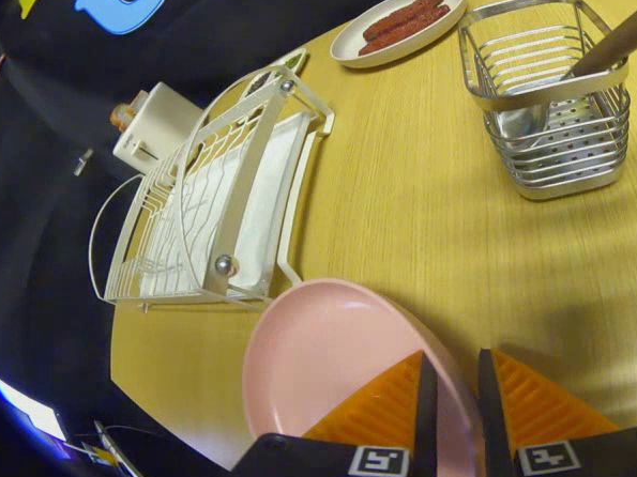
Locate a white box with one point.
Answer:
(153, 122)

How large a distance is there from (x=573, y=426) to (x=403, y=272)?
174 mm

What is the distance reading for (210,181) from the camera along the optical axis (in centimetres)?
52.8

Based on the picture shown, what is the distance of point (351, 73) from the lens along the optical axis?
0.424 meters

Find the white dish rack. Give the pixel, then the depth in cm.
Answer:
(212, 191), 50.5 cm

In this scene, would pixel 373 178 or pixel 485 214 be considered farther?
pixel 373 178

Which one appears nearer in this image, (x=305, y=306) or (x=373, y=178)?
(x=305, y=306)

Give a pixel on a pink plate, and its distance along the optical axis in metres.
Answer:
(319, 357), 0.235 metres

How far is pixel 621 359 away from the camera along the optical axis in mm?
118

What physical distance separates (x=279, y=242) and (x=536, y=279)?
21.6 cm

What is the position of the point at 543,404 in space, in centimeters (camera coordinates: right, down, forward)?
(6.5, 6.5, 8.5)

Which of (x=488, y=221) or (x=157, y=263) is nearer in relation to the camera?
(x=488, y=221)

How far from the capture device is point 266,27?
635mm

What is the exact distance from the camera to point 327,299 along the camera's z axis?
236 mm

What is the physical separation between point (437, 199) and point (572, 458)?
0.217m

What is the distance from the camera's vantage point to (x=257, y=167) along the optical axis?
0.944ft

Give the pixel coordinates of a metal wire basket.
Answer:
(549, 101)

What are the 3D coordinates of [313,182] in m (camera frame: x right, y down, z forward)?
(-0.007, -0.065, 0.358)

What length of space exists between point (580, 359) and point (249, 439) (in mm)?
309

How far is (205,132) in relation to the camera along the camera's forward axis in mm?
455

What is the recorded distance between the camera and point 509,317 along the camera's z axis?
0.567 ft
